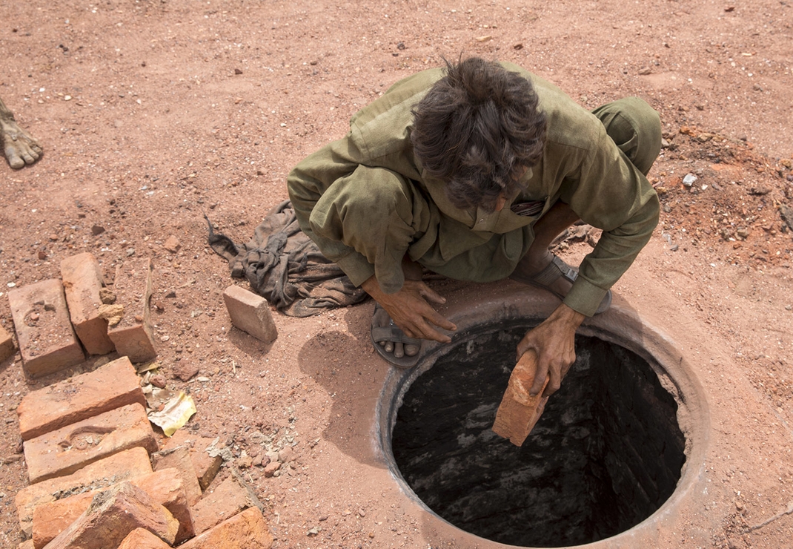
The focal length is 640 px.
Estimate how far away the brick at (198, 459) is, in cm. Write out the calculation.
Opposite edges: (176, 430), (216, 474)
Physical span ≈ 23.0 cm
Apparent span = √((216 − 176)² + (474 − 430)²) = 59 px
Distance = focal length × physical span ÷ apparent span = 640 × 23.0 ÷ 59 = 249.5 cm
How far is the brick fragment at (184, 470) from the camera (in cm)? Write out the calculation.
Opposite edges: (173, 448), (190, 506)
Physical span ≈ 22.5 cm
Apparent span = √((190 − 173)² + (506 − 448)²) = 60 px
Distance = focal length × physical span ÷ apparent span = 640 × 22.5 ÷ 60 = 240.0 cm
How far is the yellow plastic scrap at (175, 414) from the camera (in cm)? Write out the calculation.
Opposite edges: (155, 424), (191, 396)
Physical span ≈ 19.0 cm
Apparent span = √((191 − 155)² + (424 − 396)²) = 46 px
Distance = focal length × physical span ÷ apparent span = 640 × 19.0 ÷ 46 = 264.3 cm
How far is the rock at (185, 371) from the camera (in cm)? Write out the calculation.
Opposite edges: (172, 370), (199, 370)
Physical span ≈ 11.8 cm
Apparent span = 199 − 172 = 27 px
Distance = focal length × physical span ÷ apparent span = 640 × 11.8 ÷ 27 = 279.7 cm
